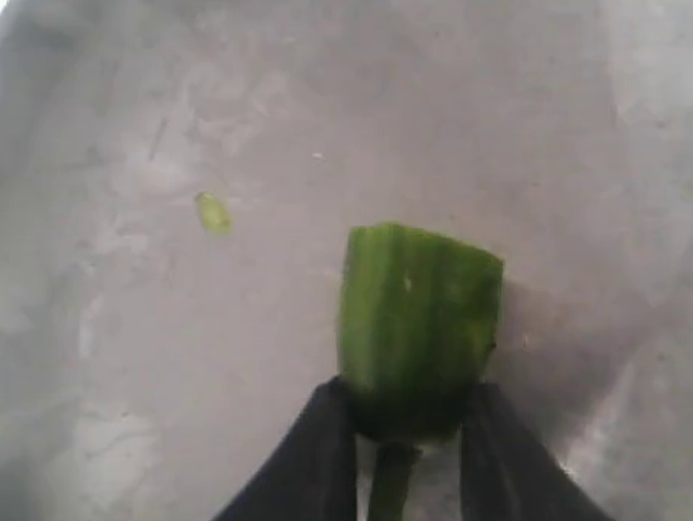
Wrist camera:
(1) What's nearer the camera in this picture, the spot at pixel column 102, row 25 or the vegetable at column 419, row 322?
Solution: The vegetable at column 419, row 322
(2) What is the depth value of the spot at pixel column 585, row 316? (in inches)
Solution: About 5.1 in
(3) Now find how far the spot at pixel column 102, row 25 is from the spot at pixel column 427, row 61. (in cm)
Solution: About 6.4 cm
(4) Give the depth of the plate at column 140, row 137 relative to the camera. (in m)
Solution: About 0.150 m
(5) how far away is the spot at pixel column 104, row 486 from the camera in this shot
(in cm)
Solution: About 13.5 cm
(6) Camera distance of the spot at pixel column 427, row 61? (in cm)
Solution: About 14.5 cm
